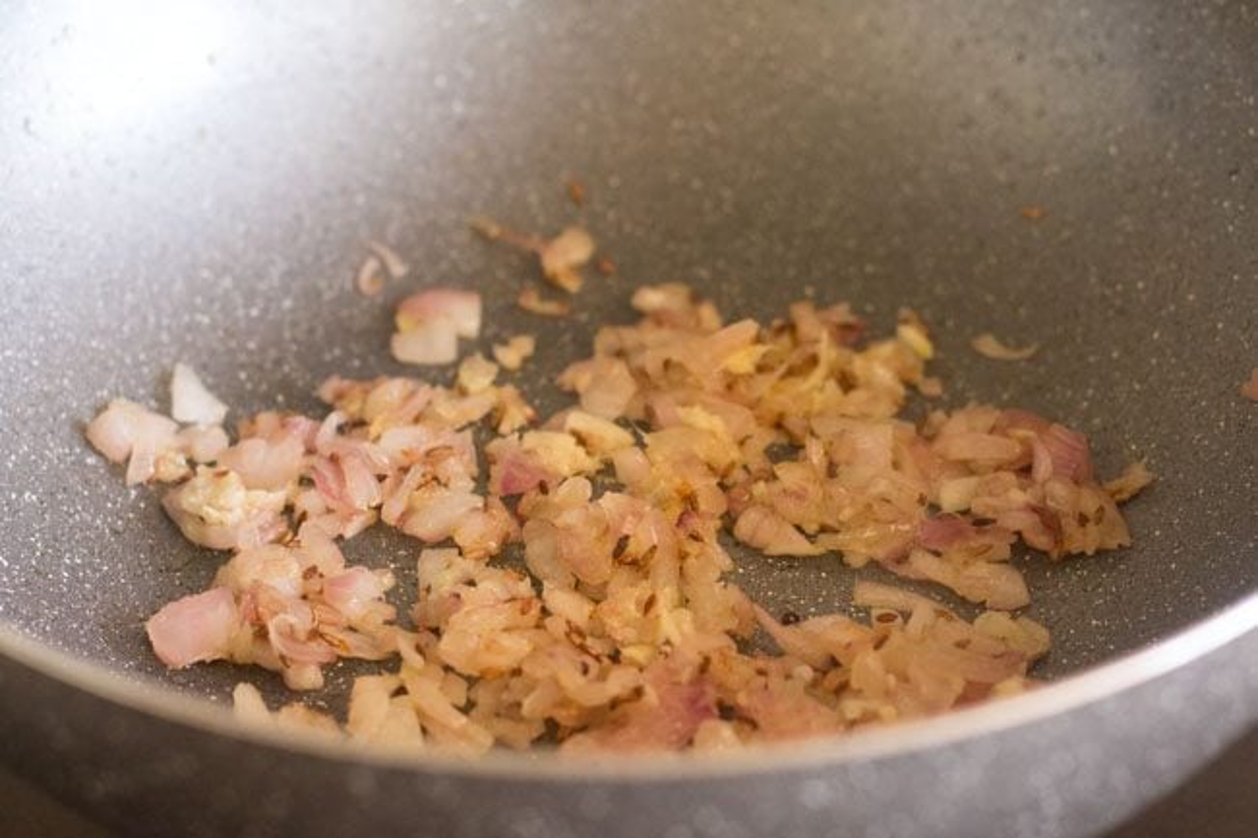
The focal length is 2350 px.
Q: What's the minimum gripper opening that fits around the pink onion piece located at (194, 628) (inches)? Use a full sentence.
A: The width across the pink onion piece located at (194, 628) works out to 0.4 in.
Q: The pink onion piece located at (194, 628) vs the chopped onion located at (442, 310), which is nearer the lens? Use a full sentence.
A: Depth-wise, of the pink onion piece located at (194, 628) and the chopped onion located at (442, 310), the nearer is the pink onion piece.
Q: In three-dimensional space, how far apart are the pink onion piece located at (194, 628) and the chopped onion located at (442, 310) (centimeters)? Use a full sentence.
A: A string stretched from the pink onion piece located at (194, 628) to the chopped onion located at (442, 310) would measure 8.7 cm.
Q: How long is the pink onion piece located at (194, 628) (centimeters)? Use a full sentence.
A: The estimate for the length of the pink onion piece located at (194, 628) is 1.5 cm.
